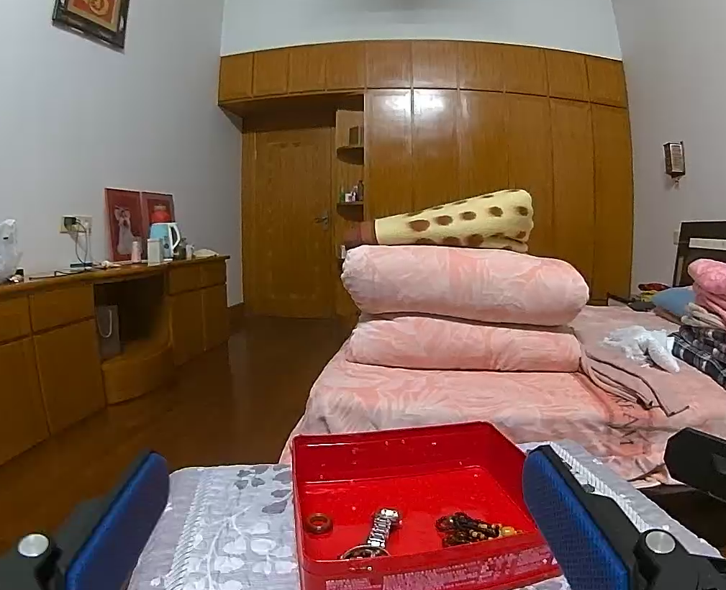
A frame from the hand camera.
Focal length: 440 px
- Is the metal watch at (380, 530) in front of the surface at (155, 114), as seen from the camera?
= yes
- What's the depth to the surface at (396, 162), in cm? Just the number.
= 345
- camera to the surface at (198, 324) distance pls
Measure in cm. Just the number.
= 261
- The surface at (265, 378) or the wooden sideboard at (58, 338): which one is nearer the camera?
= wooden sideboard at (58, 338)
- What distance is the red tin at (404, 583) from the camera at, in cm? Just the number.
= 29
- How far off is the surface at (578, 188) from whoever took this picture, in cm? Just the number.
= 328
